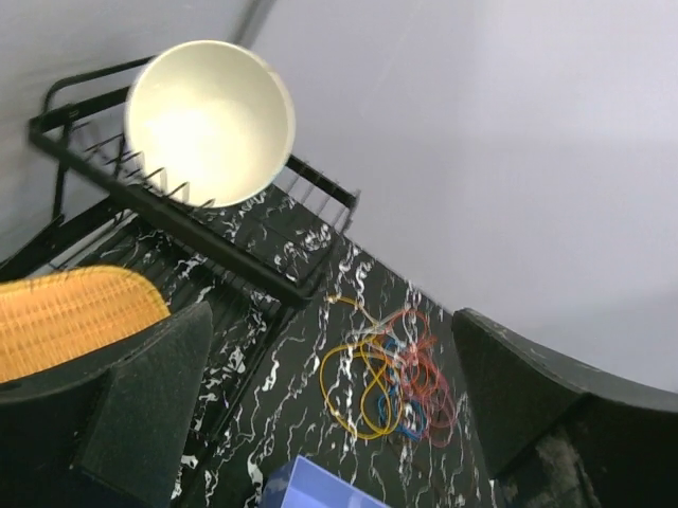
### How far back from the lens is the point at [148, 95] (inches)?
About 14.9 inches.

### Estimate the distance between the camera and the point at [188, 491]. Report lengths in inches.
About 16.6 inches from the camera.

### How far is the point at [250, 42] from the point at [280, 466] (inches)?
Best guess: 25.8 inches.

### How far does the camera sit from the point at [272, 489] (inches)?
About 17.5 inches from the camera.

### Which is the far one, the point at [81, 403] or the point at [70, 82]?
My answer is the point at [70, 82].

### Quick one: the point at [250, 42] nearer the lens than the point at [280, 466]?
no

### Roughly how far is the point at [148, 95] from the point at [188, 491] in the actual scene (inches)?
It comes to 15.5 inches.

